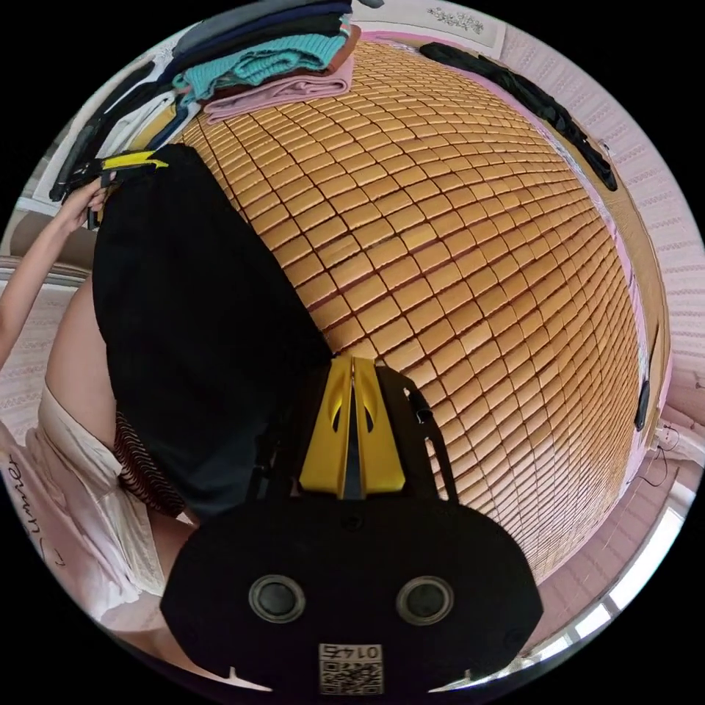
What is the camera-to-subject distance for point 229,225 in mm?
176

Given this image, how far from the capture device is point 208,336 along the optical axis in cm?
18.7

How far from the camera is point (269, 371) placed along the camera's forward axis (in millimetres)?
193

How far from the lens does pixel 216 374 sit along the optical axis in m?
0.192
